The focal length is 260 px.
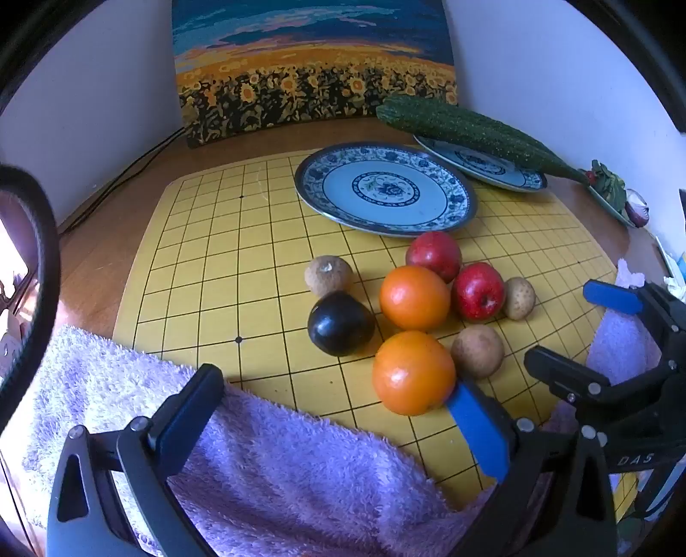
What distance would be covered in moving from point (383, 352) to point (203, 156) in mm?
336

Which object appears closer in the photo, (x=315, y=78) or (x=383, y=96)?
(x=315, y=78)

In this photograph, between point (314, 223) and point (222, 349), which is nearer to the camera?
point (222, 349)

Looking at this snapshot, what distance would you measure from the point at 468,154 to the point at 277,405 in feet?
1.099

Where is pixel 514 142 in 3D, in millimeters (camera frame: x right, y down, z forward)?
(208, -171, 209)

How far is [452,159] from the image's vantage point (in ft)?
0.811

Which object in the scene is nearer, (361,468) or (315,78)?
(361,468)

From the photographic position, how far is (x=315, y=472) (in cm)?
8.4

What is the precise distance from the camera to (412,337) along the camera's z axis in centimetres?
9.8

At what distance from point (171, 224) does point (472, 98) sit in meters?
0.613

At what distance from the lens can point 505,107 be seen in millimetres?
362

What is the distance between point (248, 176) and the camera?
229 mm

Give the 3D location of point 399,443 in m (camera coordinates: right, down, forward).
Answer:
(0.029, 0.064, 0.096)

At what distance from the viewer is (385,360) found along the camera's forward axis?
0.095 metres

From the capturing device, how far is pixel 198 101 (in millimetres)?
272

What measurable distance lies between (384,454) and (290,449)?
0.037 meters

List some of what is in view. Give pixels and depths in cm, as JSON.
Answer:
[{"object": "yellow grid board", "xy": [215, 265], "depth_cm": 15.9}, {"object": "dark plum", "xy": [341, 324], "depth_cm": 10.7}, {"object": "sunflower painting", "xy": [312, 77], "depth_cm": 30.1}, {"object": "empty blue-patterned plate", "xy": [454, 188], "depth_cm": 20.0}, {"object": "purple towel", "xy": [278, 471], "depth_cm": 8.3}]

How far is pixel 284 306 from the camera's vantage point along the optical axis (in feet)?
0.458
